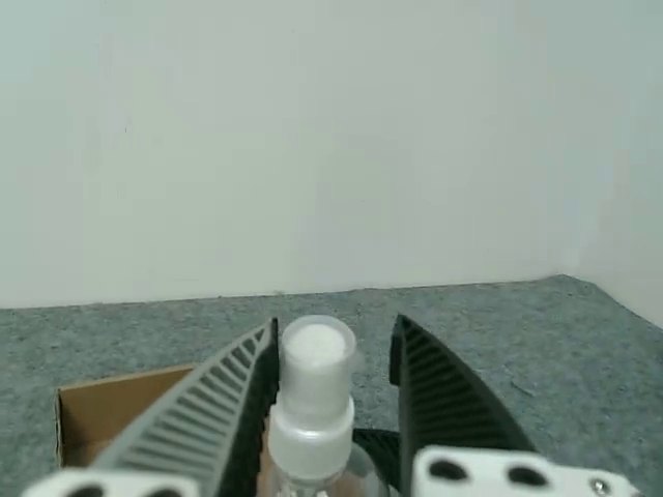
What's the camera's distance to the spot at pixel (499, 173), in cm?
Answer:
60.5
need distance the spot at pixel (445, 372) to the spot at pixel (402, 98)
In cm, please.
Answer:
45.8
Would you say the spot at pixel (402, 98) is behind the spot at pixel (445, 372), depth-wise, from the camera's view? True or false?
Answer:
True.
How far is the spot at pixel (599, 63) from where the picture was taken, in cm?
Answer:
56.6
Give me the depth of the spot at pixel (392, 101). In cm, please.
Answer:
50.7
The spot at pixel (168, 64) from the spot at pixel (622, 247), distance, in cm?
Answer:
64.7
